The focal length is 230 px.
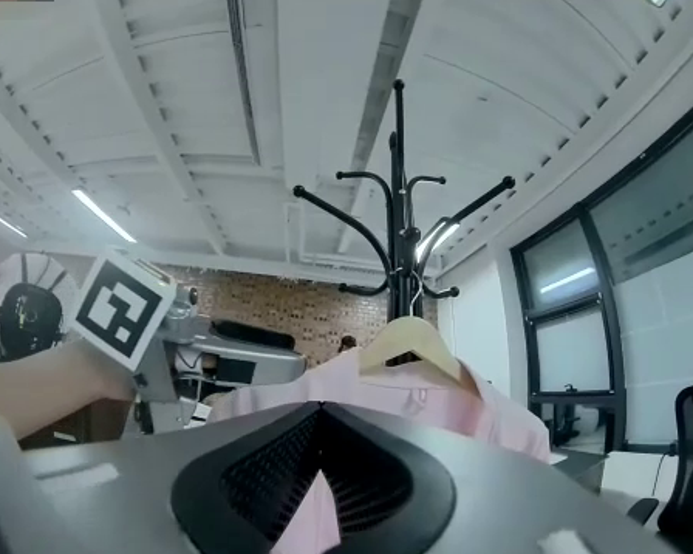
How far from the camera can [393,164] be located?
18.34 inches

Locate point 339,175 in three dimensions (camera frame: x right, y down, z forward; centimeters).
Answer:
(-1.6, -26.7, 59.5)

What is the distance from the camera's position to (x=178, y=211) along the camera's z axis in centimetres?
246.8

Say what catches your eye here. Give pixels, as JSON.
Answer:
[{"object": "hanger", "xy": [407, 347]}]

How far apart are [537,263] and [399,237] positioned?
2.751 metres

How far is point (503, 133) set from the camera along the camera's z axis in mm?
1558

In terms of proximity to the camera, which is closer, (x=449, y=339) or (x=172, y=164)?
(x=172, y=164)

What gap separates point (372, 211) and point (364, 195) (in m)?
0.503

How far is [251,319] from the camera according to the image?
9.881 ft

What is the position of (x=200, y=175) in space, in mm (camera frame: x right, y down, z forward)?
(-1475, -1071, 2061)

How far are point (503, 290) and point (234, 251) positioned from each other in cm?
360.7

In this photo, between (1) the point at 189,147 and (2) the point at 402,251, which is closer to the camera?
(2) the point at 402,251

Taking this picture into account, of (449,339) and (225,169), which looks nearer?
(225,169)

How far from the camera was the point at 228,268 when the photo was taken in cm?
312.1

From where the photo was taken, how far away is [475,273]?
2.808 metres

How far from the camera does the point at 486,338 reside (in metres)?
2.429

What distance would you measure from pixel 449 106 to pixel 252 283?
3.030 m

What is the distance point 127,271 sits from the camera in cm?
11.9
